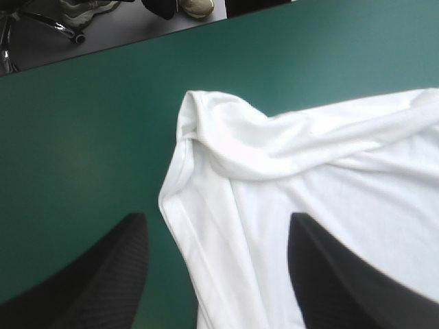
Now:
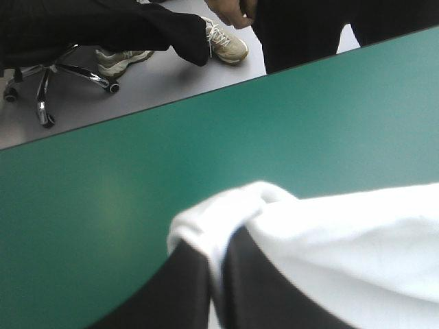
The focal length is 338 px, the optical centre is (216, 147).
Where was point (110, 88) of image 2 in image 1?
[76, 38]
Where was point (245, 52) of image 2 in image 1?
[211, 8]
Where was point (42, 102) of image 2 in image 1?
[6, 51]
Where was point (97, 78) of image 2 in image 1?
[62, 28]
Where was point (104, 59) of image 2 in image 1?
[69, 9]
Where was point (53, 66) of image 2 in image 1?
[15, 14]
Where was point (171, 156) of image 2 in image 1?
[146, 82]
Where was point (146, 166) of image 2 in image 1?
[126, 89]
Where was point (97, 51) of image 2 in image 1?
[61, 0]
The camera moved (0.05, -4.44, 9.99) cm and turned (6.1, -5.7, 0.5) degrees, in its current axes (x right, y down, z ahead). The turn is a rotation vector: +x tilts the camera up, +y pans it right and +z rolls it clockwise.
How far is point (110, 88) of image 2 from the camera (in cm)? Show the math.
Same point in image 1: (76, 38)
Lens distortion: small
With the camera's turn undone = (76, 38) rotated by (-6.1, 5.7, -0.5) degrees = (116, 81)
Disparity in y = 81 - 88 = -7 px, too small to triangulate
Depth by eye ≈ 141.1 cm
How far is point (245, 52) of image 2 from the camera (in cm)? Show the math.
Same point in image 1: (211, 8)
Lens distortion: small
With the camera's turn undone = (211, 8) rotated by (-6.1, 5.7, -0.5) degrees = (243, 48)
Disparity in y = 48 - 52 = -4 px, too small to triangulate
Depth by eye ≈ 129.2 cm
